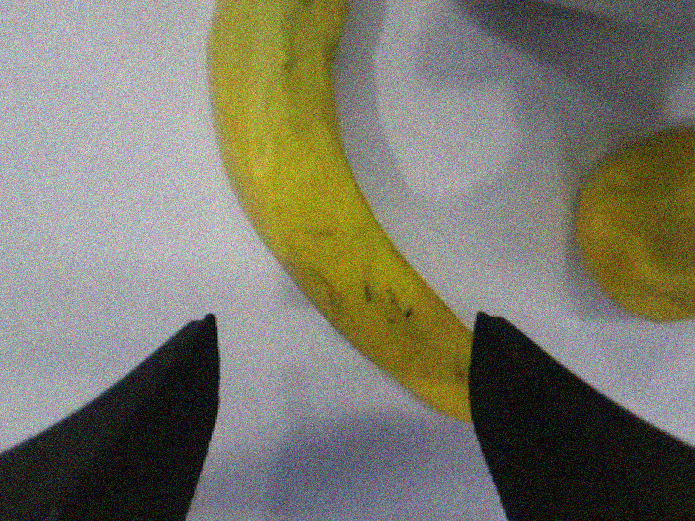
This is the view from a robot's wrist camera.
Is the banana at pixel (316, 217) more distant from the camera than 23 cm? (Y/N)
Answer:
N.
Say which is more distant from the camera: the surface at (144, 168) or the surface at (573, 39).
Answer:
That's the surface at (573, 39).
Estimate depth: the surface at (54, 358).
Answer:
Its depth is about 17.8 cm.
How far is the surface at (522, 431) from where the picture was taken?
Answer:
I'd estimate 9.3 cm.
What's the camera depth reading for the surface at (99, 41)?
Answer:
Roughly 15.5 cm.
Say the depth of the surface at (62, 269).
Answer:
Close to 17.1 cm.
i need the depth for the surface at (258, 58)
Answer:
Roughly 13.9 cm.
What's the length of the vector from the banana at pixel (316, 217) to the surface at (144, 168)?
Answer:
Close to 6.0 cm.
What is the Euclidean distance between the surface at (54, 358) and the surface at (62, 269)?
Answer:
I get 3.1 cm.
